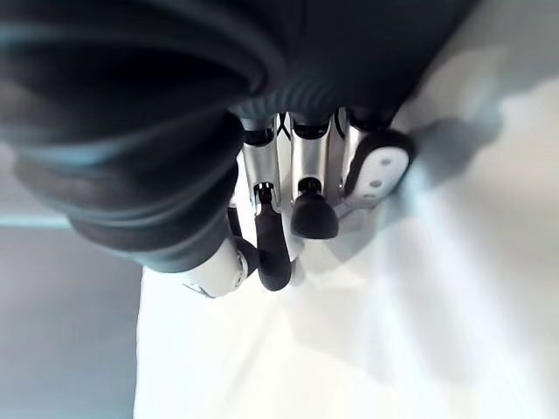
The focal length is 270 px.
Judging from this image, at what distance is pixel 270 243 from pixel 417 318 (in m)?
0.07

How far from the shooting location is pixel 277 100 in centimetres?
9.2

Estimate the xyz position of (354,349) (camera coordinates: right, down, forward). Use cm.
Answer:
(4.4, 6.4, 13.9)

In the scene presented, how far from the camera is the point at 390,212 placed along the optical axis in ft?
0.38

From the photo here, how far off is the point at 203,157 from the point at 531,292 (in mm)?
92

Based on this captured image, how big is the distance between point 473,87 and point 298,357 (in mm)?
159

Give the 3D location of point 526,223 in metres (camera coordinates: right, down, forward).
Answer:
(0.069, 0.000, 0.073)

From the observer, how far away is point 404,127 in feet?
0.34

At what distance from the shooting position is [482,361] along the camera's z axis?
0.272ft

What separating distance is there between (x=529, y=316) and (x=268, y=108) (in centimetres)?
9.8

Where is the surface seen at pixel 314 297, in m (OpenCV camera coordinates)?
(0.029, 0.045, 0.167)

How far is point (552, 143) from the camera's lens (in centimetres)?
6.8

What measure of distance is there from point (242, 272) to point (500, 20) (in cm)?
12.1

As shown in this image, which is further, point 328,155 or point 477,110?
point 328,155

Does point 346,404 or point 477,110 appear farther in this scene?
point 346,404

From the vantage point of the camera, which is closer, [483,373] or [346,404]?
[483,373]

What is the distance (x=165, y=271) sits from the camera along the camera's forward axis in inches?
3.66

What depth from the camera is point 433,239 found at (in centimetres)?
9.9

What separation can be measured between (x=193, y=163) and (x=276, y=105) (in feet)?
0.15

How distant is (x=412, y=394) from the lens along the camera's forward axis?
0.11 meters

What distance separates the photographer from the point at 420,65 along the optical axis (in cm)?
8.2
